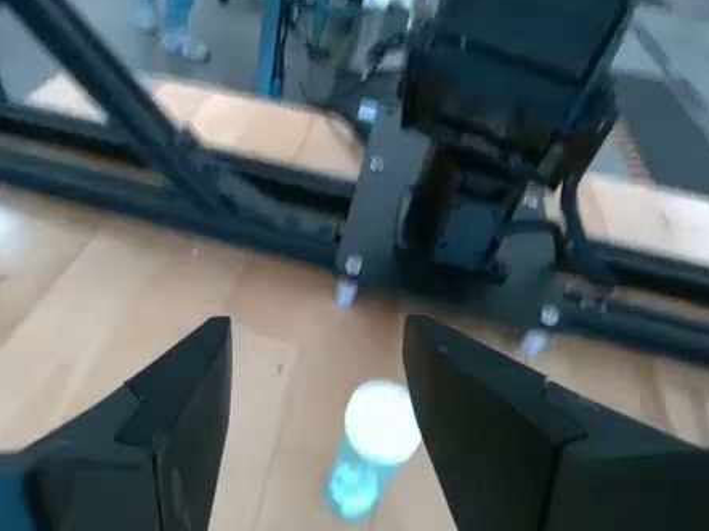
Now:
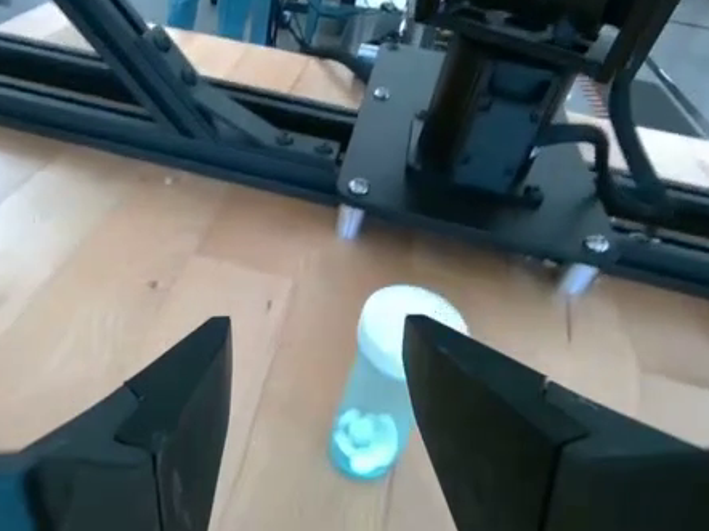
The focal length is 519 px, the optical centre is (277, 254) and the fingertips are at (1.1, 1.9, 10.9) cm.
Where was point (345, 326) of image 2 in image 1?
[341, 388]
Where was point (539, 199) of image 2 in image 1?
[505, 274]
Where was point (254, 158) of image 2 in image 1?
[266, 235]
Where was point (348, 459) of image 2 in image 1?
[340, 504]
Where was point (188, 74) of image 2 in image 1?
[210, 167]
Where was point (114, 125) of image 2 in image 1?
[149, 203]
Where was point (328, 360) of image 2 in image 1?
[326, 417]
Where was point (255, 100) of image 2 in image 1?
[267, 174]
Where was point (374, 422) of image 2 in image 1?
[361, 475]
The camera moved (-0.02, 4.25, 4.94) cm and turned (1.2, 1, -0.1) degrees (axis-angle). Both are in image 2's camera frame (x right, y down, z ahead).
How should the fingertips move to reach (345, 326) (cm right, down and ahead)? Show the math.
Match in image 1: (341, 388)
Lens distortion: small
Without the rotation = (341, 388) rotated by (-1.2, -1, 0.1) degrees = (332, 399)
Parallax in y = 399 - 326 = 73 px
Pixels from centre = 399 - 254 = 145 px
Depth = (focal length * move down - pixels from centre * move ahead) / parallax = (519 * 4.25 - 145 * 4.94) / 73 = (2205.75 - 716.3) / 73 = 1489.45 / 73 = 20.4 cm
Right of the camera = (x - centre x) * depth / focal length = (345 - 277) * 20.4 / 519 = 2.7 cm
Down from the camera = (y - centre y) * depth / focal length = (326 - 254) * 20.4 / 519 = 2.8 cm
Offset = (right, down, depth) - fingertips = (2.7, 2.8, 20.4) - (1.1, 1.9, 10.9) = (1.6, 0.9, 9.5) cm
Between the fingers? no
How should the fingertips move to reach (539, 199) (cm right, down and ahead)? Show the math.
Match in image 1: (505, 274)
Lens distortion: small
Without the rotation = (505, 274) rotated by (-1.2, -1, 0.1) degrees = (494, 285)
Parallax in y = 285 - 199 = 86 px
Pixels from centre = 285 - 254 = 31 px
Depth = (focal length * move down - pixels from centre * move ahead) / parallax = (519 * 4.25 - 31 * 4.94) / 86 = (2205.75 - 153.14) / 86 = 2052.61 / 86 = 23.9 cm
Right of the camera = (x - centre x) * depth / focal length = (539 - 277) * 23.9 / 519 = 12.1 cm
Down from the camera = (y - centre y) * depth / focal length = (199 - 254) * 23.9 / 519 = -2.5 cm
Offset = (right, down, depth) - fingertips = (12.1, -2.5, 23.9) - (1.1, 1.9, 10.9) = (11.0, -4.4, 13.0) cm
Between the fingers? no
